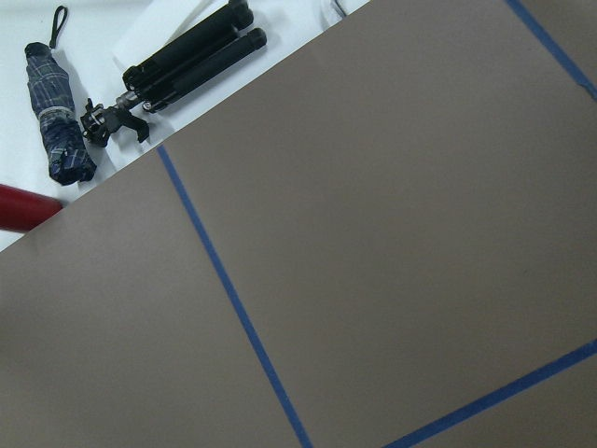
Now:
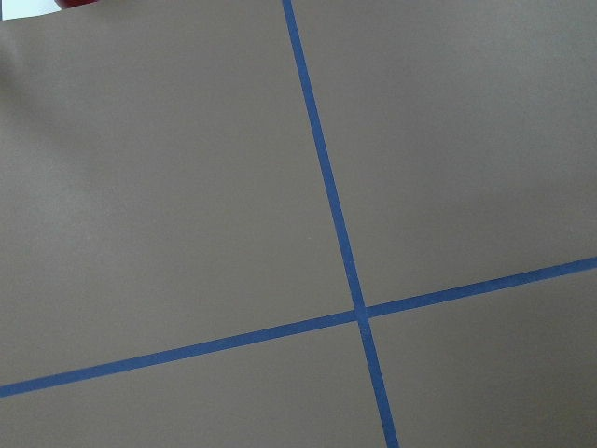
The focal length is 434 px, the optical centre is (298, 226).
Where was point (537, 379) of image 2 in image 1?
out of view
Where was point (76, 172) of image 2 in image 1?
[55, 397]
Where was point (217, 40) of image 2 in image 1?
[132, 239]
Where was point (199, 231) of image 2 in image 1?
[164, 430]
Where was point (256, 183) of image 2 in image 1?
[200, 371]
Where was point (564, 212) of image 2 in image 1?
[492, 328]
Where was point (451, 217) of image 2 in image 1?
[382, 362]
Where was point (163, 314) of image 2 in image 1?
out of view
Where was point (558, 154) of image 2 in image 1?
[470, 267]
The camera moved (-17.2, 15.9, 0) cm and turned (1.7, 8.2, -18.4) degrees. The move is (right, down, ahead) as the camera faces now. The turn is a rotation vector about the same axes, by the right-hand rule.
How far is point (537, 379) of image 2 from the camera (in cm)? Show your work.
Same point in image 1: out of view, so can't triangulate
Depth ≈ 37.9 cm
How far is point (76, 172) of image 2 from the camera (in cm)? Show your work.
Same point in image 1: (55, 397)
Lens distortion: small
With the camera's turn undone = (55, 397) rotated by (-1.7, -8.2, 18.4) degrees = (-88, 325)
Shift in x = -88 − 76 = -164 px
Pixels from centre = -88 − 298 = -386 px
Depth = (focal length × move right − pixels from centre × move ahead) ÷ shift = (434 × (-17.2) − (-386) × 0) ÷ (-164) = (-7464.8 − 0) ÷ (-164) = -7464.8 ÷ (-164) = 45.5 cm
